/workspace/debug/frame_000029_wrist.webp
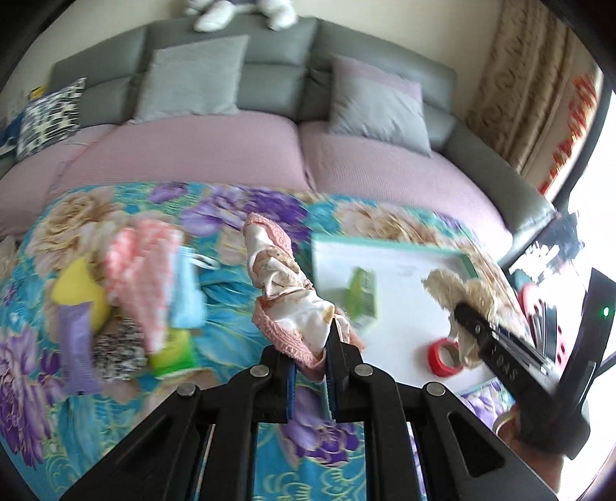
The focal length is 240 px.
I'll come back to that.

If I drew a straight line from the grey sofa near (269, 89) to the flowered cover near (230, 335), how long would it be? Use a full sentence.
The vector from the grey sofa near (269, 89) to the flowered cover near (230, 335) has a length of 89.0 centimetres.
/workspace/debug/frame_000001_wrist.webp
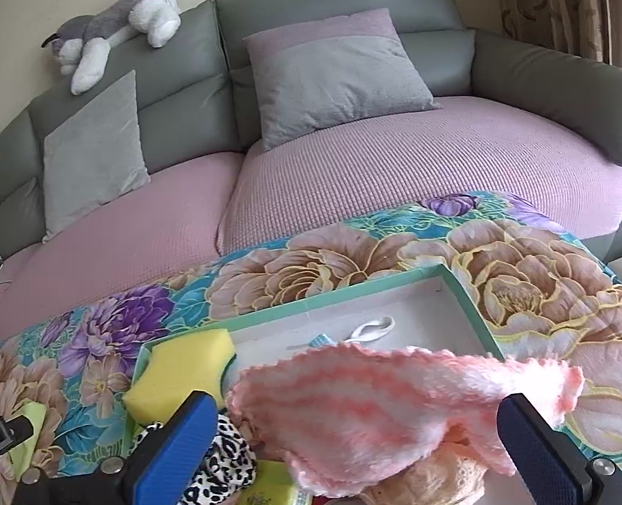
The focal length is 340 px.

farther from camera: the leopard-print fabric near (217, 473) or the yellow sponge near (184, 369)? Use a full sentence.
As for the leopard-print fabric near (217, 473) and the yellow sponge near (184, 369), the farther away is the yellow sponge.
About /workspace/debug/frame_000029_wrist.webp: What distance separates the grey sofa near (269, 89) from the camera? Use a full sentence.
The grey sofa near (269, 89) is at a depth of 71.4 centimetres.
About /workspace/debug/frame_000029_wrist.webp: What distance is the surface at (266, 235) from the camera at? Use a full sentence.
The surface at (266, 235) sits 10.4 centimetres from the camera.
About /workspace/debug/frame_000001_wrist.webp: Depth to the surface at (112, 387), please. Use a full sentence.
The surface at (112, 387) sits 29.7 centimetres from the camera.
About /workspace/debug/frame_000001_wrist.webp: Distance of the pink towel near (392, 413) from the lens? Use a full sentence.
From the lens, the pink towel near (392, 413) is about 12.9 centimetres away.
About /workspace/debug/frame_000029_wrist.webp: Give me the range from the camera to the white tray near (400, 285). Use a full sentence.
The white tray near (400, 285) has a depth from the camera of 32.4 centimetres.
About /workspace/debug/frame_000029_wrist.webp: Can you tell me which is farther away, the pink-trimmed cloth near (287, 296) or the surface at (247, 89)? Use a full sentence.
Between the surface at (247, 89) and the pink-trimmed cloth near (287, 296), the one that lies farther from the camera is the surface at (247, 89).
